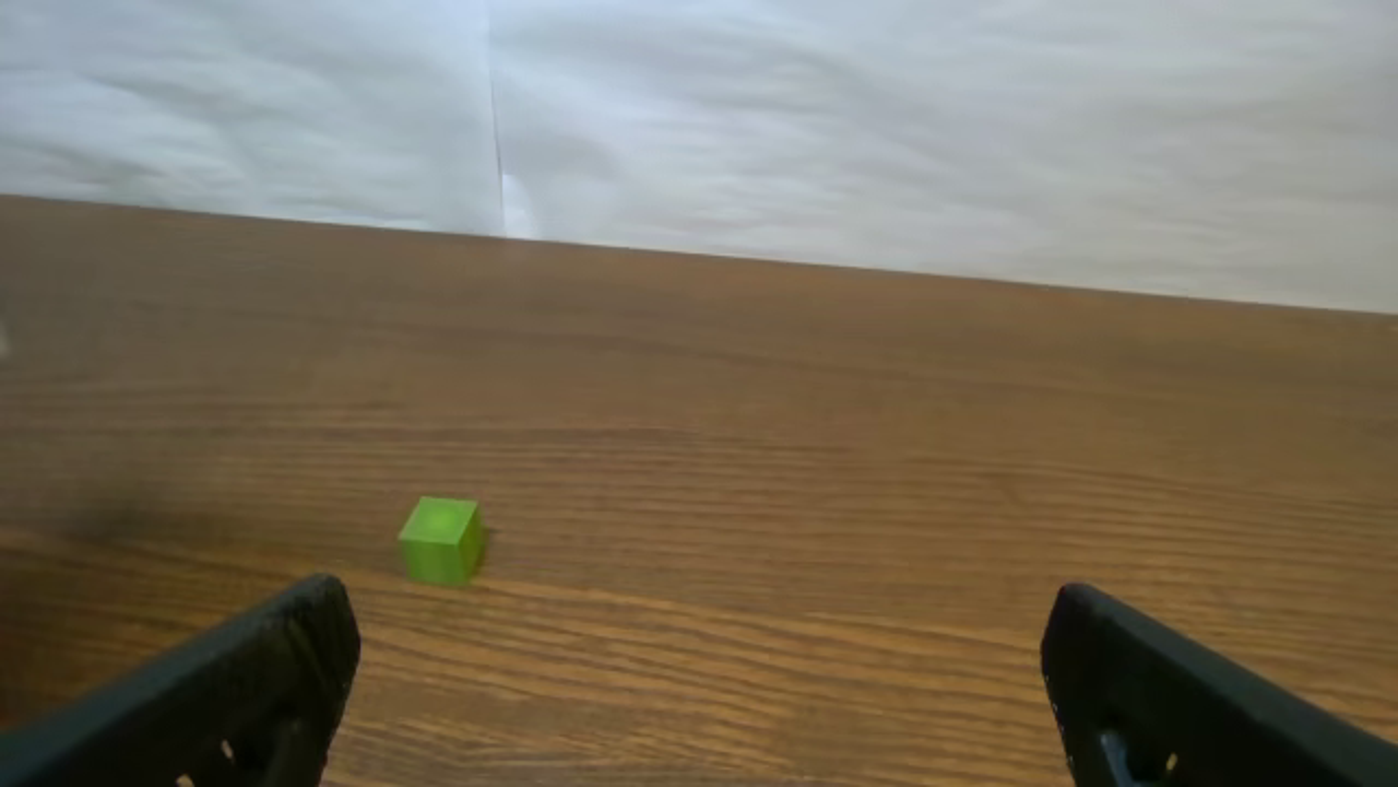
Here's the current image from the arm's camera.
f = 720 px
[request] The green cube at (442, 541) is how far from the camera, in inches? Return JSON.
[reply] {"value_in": 12}
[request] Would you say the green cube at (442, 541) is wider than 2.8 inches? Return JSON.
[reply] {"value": false}
